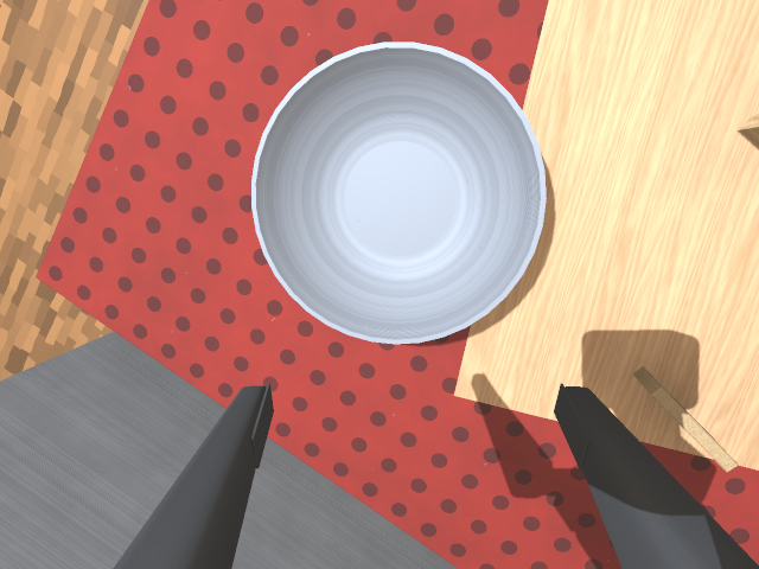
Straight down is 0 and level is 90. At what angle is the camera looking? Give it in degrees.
16

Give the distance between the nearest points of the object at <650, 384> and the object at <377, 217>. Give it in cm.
11

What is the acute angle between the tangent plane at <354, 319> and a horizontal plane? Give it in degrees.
57

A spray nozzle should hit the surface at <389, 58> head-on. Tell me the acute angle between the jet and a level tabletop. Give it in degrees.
31

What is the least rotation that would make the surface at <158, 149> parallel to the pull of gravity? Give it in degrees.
90

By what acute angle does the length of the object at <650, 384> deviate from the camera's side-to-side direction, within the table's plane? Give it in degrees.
44

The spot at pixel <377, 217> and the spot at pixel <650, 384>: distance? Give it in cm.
20

